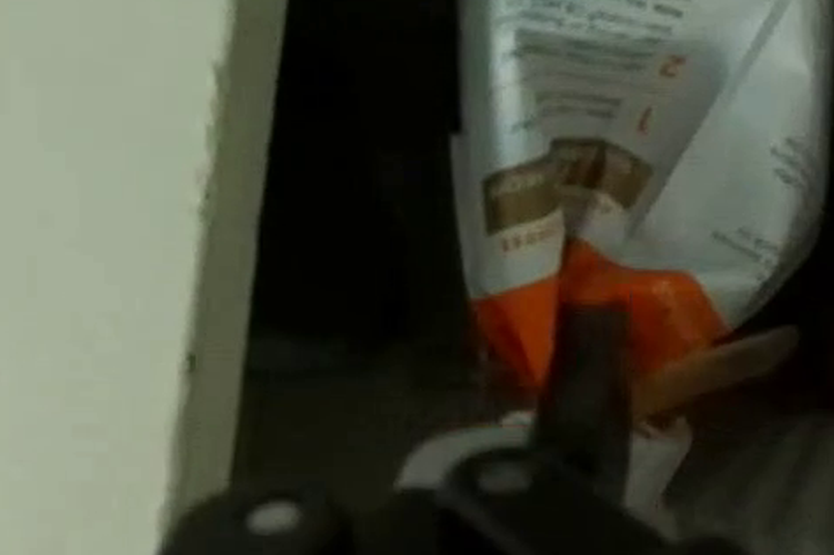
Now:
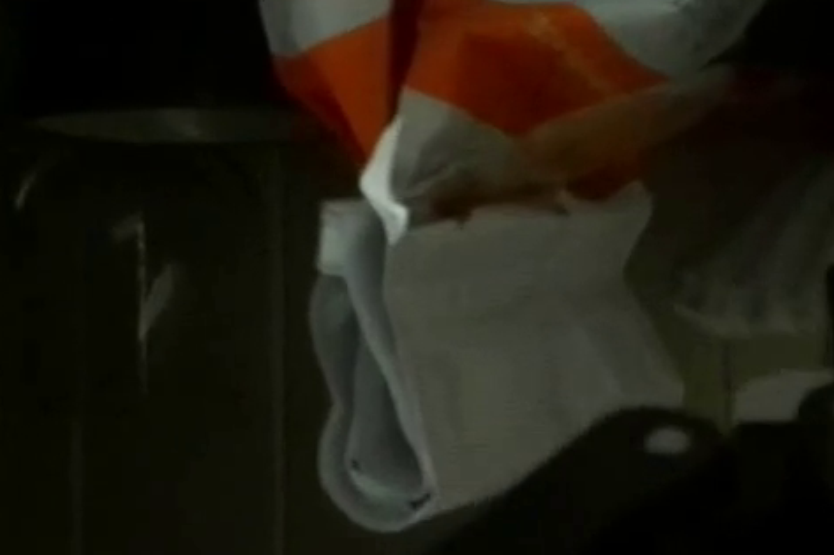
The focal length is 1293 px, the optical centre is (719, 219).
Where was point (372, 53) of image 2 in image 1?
[545, 301]
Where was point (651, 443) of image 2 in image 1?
on the gripper
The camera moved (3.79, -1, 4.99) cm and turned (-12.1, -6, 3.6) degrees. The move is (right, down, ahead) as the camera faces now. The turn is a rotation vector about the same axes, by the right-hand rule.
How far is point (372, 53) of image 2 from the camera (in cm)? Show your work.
Match in image 1: (545, 301)
Lens distortion: small
Corrected for the turn = (545, 301) rotated by (12.1, 6, -3.6) degrees = (678, 33)
Shift in x = 678 - 372 = 306 px
Pixels from centre = 678 - 719 = -41 px
Depth = (focal length * move right - pixels from centre * move ahead) / shift = (1293 * 3.79 - (-41) * 4.99) / 306 = (4900.47 - (-204.59)) / 306 = 5105.06 / 306 = 16.7 cm
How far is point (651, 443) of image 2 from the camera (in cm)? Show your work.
Match in image 1: it moves with the camera, so can't triangulate
Depth ≈ 11.8 cm
